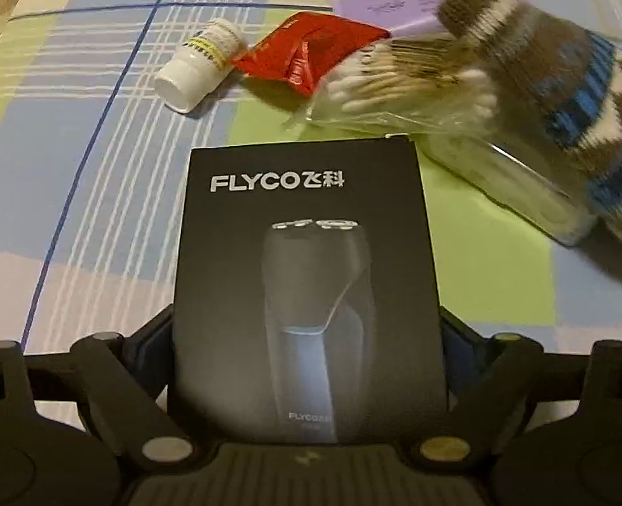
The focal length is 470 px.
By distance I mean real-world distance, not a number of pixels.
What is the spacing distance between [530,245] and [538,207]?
0.057 ft

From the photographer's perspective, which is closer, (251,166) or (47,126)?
(251,166)

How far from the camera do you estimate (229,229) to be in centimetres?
14.4

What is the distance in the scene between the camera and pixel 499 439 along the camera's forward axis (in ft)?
0.221

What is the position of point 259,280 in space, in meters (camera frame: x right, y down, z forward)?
(-0.015, 0.008, 0.137)

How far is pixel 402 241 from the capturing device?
0.139 meters

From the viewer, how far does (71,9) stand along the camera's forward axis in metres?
0.262

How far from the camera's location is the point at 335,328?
0.129 meters

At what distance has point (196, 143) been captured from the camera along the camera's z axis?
0.214 meters

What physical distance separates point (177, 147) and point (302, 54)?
72 millimetres

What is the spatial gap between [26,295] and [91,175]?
66 mm

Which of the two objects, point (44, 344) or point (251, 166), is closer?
point (251, 166)

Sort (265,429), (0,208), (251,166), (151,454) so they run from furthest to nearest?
1. (0,208)
2. (251,166)
3. (265,429)
4. (151,454)

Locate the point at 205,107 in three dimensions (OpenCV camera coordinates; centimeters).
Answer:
(-5.2, -7.1, 22.3)

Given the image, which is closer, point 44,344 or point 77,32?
point 44,344

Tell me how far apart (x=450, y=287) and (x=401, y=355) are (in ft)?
0.213

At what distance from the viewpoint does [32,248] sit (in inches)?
7.69

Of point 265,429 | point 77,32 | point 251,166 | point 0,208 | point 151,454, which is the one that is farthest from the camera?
point 77,32

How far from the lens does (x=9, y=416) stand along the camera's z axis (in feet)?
0.205

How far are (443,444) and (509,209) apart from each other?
152mm

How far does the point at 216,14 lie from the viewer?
0.249 meters

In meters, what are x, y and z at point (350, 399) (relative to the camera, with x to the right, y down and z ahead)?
(0.010, 0.039, 0.122)

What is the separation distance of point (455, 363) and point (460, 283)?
0.204ft
